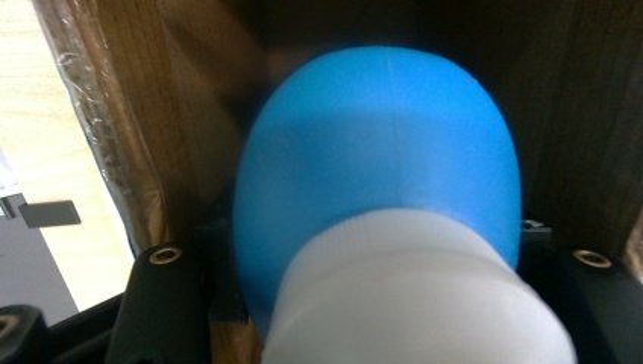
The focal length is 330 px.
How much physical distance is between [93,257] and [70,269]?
3.0cm

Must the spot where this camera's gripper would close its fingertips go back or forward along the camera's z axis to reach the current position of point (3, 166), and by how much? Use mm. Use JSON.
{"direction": "forward", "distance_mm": 143}

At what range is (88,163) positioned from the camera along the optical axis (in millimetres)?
244

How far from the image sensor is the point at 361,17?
19.4cm

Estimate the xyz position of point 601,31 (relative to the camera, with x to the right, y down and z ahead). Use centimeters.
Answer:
(6.0, -3.2, 7.0)

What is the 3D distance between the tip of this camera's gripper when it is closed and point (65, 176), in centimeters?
24.7

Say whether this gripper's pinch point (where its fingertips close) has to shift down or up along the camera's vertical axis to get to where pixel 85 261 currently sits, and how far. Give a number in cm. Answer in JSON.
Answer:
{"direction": "down", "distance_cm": 6.0}

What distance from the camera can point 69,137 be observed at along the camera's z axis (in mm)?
237

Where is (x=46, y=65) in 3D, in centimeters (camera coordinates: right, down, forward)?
(-18.4, -7.8, 21.8)

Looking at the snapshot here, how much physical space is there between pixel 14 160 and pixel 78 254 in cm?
8.7

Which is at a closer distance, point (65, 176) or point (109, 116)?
point (109, 116)

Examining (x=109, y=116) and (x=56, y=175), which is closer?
(x=109, y=116)

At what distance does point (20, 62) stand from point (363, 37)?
0.745 ft

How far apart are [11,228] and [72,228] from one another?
87.6 centimetres

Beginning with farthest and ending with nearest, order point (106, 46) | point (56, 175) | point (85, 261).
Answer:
point (85, 261) > point (56, 175) > point (106, 46)

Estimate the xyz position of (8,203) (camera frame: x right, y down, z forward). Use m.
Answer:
(-0.275, 0.019, 0.287)

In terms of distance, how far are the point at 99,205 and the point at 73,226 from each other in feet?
0.112

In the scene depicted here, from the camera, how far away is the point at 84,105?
53 millimetres

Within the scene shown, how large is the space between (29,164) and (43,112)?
46 millimetres

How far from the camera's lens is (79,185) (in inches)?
9.92

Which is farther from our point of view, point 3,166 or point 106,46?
point 3,166

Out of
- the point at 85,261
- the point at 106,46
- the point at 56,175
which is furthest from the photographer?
the point at 85,261

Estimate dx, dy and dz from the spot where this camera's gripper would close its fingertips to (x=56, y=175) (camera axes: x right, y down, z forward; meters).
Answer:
(-0.213, -0.013, 0.136)

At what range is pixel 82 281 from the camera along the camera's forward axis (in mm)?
289

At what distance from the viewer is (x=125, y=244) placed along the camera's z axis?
10.53 inches

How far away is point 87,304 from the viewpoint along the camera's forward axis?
0.299 metres

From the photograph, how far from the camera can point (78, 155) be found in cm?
24.2
